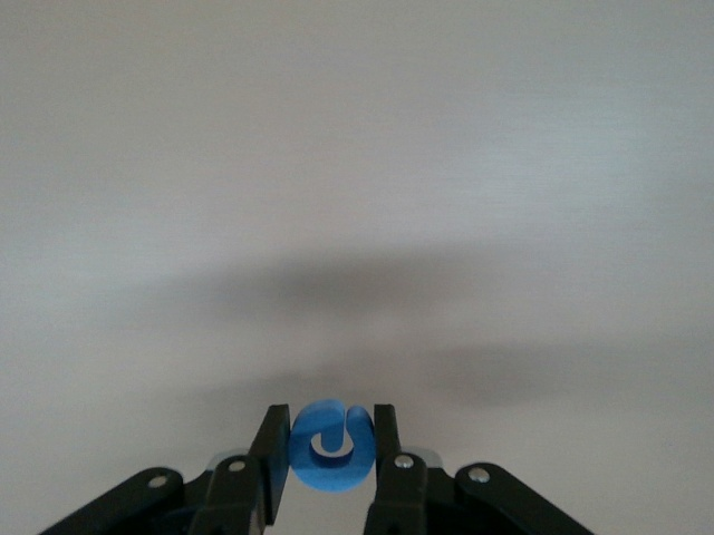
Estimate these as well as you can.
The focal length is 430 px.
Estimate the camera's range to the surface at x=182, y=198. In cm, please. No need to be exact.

23cm.

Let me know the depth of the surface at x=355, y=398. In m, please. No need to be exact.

0.22m.

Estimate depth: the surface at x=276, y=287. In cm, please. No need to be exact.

23cm.

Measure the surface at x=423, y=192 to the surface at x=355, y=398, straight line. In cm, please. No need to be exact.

11cm.

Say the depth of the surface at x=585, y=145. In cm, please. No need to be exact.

20cm.

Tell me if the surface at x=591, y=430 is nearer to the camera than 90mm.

No.

